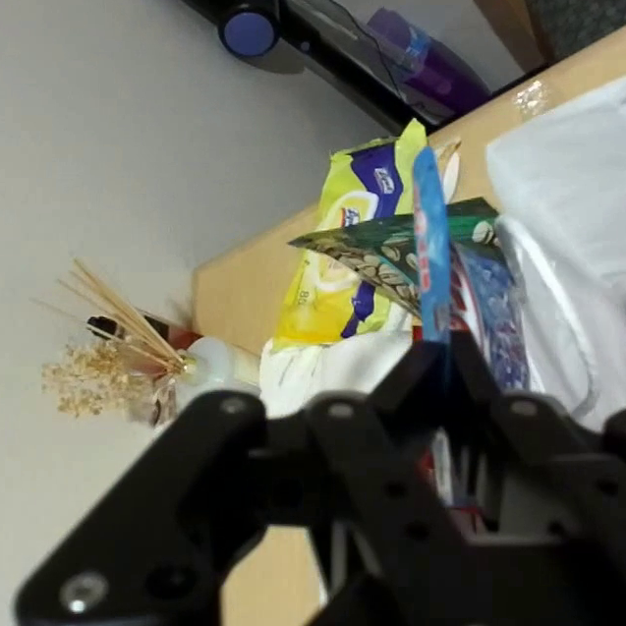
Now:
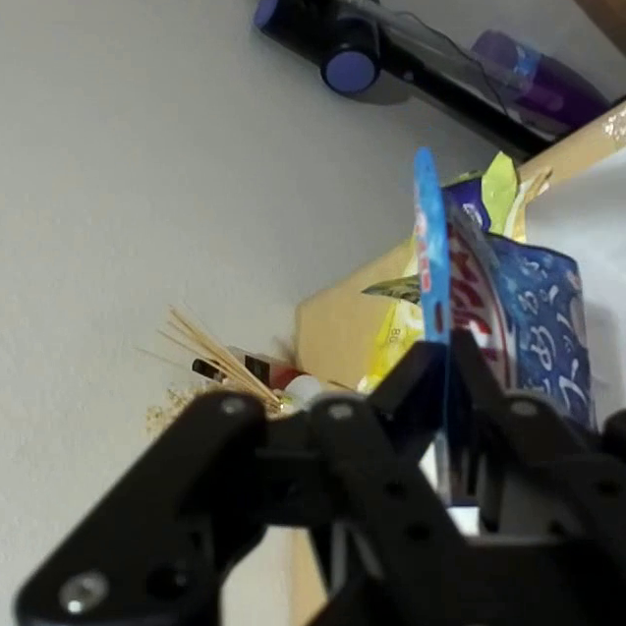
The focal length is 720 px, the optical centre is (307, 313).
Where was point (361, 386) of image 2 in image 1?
[266, 349]
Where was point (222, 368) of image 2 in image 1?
[124, 323]
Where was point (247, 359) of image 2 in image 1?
[146, 317]
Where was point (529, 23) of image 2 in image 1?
[422, 5]
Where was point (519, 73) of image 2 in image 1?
[411, 54]
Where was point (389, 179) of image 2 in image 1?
[285, 147]
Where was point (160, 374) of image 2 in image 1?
[58, 328]
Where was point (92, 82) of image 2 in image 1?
out of view
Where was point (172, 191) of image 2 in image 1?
[65, 138]
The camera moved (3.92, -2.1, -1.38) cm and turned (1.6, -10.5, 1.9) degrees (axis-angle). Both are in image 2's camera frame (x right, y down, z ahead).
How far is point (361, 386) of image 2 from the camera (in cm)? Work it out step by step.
In image 1: (266, 349)
Lens distortion: small
With the camera's turn undone = (266, 349) rotated by (-1.6, 10.5, -1.9) degrees = (400, 369)
Parallax in x = 400 - 361 = 39 px
Pixels from centre = 400 - 307 = 93 px
Depth = (focal length · move right - pixels from centre · move ahead) / parallax = (720 · 3.92 - 93 · (-1.38)) / 39 = (2822.4 - (-128.34)) / 39 = 2950.74 / 39 = 75.7 cm
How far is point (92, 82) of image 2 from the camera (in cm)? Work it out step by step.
In image 1: out of view, so can't triangulate
Estimated depth ≈ 89.6 cm
